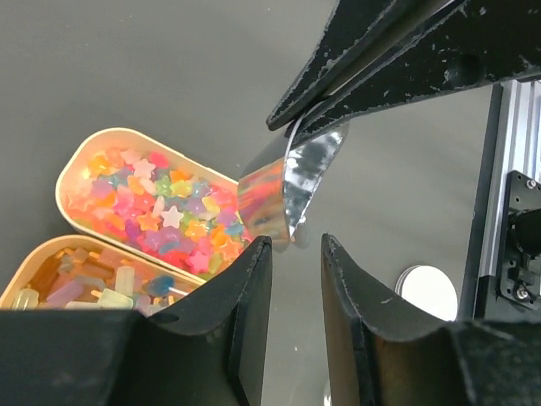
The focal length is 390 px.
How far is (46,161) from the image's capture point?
38.0 centimetres

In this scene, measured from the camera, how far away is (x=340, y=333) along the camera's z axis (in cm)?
6.9

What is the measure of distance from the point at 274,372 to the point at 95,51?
1.266 ft

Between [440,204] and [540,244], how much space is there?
5.40 inches

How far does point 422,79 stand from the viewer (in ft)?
0.290

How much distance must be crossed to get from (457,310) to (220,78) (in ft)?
1.349

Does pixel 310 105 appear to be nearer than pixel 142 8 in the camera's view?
Yes

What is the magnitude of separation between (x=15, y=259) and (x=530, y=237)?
58.9 cm

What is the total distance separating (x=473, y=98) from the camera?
60.0cm

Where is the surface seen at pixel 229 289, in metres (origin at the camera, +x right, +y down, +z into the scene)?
(-0.009, 0.020, 0.091)

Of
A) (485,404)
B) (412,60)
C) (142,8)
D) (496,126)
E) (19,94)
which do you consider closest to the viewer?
(485,404)

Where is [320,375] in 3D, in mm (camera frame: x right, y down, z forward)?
(52, 179, 408)

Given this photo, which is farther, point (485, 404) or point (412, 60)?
point (412, 60)

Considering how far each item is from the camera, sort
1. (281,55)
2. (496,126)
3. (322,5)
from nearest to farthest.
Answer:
(281,55), (322,5), (496,126)

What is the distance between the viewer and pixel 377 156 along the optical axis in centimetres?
50.7

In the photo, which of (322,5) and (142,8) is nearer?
(142,8)

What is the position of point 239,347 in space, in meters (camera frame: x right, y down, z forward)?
(-0.005, 0.025, 0.068)

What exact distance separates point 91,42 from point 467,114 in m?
0.527

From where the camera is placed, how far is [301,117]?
0.414 feet

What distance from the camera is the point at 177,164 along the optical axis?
0.395m

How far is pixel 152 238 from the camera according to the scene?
37.4 centimetres

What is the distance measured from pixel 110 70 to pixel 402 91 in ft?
1.327

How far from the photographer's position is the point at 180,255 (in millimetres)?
377
